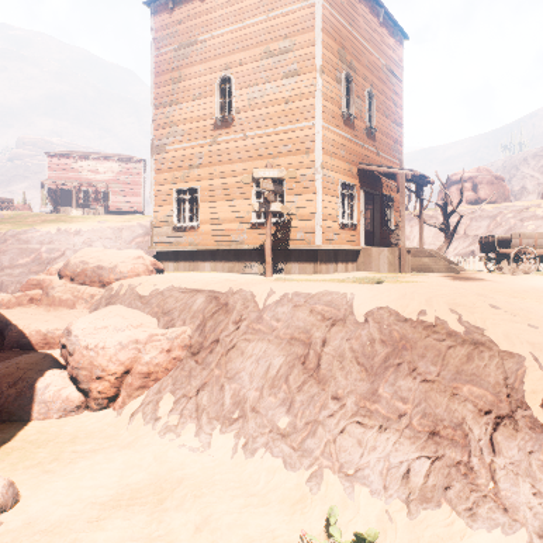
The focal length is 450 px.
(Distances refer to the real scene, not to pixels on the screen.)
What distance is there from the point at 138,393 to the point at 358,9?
51.3 ft

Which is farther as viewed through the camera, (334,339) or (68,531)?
(334,339)

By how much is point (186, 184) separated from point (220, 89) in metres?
3.86

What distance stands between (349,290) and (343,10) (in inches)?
475

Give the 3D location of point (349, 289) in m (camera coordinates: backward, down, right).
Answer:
(-8.82, 0.33, 1.57)

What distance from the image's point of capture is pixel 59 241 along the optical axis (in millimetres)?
37339

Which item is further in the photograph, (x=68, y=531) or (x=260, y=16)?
(x=260, y=16)

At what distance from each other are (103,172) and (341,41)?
144 feet

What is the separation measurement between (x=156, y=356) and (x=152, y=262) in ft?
21.7

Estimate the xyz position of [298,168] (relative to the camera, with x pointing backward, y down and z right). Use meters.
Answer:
(-14.92, -3.49, 0.97)

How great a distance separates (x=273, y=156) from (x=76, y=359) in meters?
9.35

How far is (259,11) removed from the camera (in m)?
15.7

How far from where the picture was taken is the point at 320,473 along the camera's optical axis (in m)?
5.83

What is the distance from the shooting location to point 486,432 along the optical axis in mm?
5319

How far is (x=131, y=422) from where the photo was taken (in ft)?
27.5

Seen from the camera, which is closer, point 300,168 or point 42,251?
point 300,168

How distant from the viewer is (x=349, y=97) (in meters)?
16.3

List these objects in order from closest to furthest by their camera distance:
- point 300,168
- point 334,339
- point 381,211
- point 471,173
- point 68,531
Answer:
point 68,531 → point 334,339 → point 300,168 → point 381,211 → point 471,173

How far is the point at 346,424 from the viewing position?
6.28 meters

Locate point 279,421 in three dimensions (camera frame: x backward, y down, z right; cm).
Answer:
(-688, 224, 15)

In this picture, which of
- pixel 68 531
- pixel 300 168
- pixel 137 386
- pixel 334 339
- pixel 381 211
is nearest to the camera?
pixel 68 531

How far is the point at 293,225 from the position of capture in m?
15.1

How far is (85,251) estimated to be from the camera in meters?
14.3
